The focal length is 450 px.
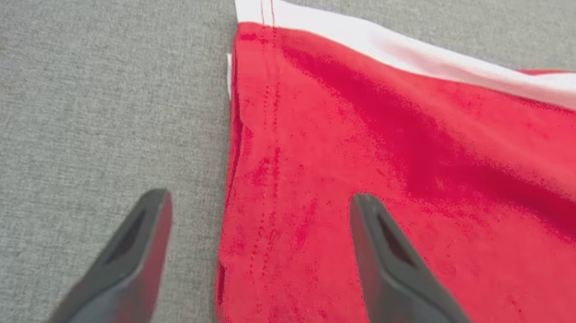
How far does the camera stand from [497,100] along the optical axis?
207mm

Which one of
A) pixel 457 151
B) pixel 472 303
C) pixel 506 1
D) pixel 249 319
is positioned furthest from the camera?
pixel 506 1

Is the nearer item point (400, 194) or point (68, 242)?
point (68, 242)

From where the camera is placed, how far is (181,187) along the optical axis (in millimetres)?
168

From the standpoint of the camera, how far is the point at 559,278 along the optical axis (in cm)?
16.9

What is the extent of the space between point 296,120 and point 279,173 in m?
0.026

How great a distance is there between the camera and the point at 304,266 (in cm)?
15.4

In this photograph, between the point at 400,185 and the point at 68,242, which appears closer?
the point at 68,242

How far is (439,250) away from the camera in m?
0.169

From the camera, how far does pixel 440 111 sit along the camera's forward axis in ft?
0.604

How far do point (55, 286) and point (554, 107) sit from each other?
0.220 metres

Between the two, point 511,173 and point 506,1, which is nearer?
point 511,173

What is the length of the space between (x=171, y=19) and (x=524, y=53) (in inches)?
7.78

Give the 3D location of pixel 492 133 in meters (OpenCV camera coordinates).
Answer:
(0.080, -0.011, 0.184)

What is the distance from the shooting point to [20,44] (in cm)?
18.4

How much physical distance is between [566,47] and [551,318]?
191mm

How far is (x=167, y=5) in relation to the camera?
21.7cm

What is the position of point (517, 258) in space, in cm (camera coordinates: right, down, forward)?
(8.4, 3.6, 17.0)

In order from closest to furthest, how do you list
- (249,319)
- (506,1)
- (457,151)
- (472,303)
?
(249,319), (472,303), (457,151), (506,1)

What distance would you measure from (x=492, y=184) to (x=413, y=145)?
33mm

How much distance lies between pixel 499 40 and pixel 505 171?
0.126m

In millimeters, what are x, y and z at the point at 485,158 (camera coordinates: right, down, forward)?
(74, -1, 177)

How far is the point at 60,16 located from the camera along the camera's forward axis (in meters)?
0.197
